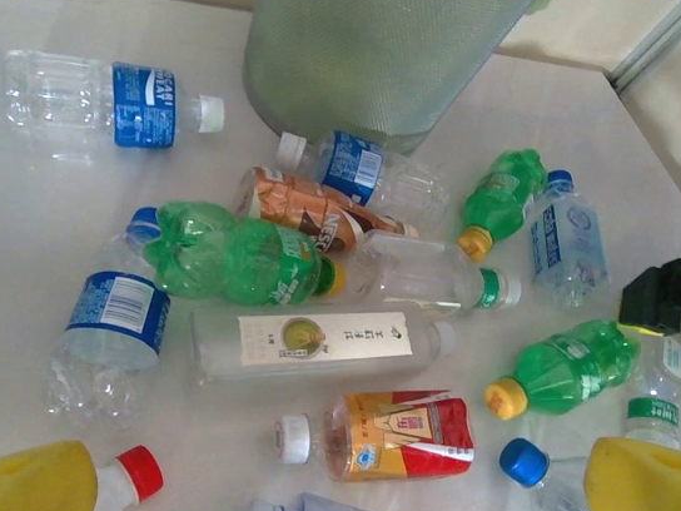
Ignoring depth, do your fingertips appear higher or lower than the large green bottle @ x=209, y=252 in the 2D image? In the 2D image, the fingertips appear lower than the large green bottle @ x=209, y=252.
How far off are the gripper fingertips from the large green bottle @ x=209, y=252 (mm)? roughly 223 millimeters
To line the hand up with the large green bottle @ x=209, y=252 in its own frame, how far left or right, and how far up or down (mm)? Go 76 millimeters to the left and 40 millimeters down.
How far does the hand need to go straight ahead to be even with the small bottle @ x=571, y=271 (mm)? 359 millimeters along the approach axis.
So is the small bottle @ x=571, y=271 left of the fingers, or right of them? Should be right.
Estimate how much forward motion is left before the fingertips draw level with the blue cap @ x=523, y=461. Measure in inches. About 7.8 inches along the axis.
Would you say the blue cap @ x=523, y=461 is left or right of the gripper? For the blue cap @ x=523, y=461, it's right.
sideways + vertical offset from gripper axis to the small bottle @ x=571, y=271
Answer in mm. Aligning the claw with the small bottle @ x=571, y=271 in the gripper's frame takes 225 millimeters to the right and 121 millimeters down.
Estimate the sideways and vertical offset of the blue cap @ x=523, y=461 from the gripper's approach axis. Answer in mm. To line the gripper up with the blue cap @ x=523, y=461 in its own frame, it should move 139 millimeters to the right and 203 millimeters down.
